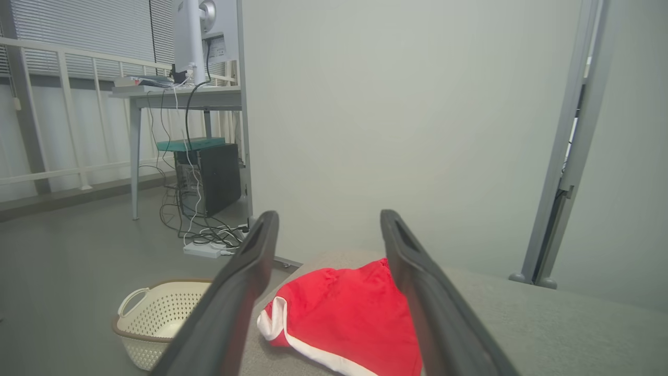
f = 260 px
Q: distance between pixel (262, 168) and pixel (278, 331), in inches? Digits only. 29.6
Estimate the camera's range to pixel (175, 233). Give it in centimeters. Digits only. 134.1
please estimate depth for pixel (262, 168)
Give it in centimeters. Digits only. 98.0
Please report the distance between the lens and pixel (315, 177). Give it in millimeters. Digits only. 899
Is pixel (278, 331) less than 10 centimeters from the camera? Nope.
